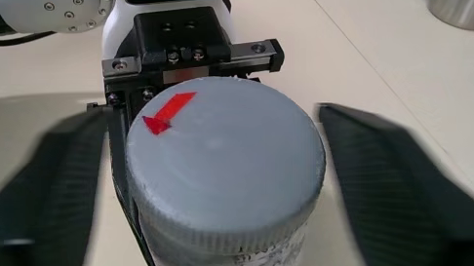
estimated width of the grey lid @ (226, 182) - 0.044 meters
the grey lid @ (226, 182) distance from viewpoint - 0.084 meters
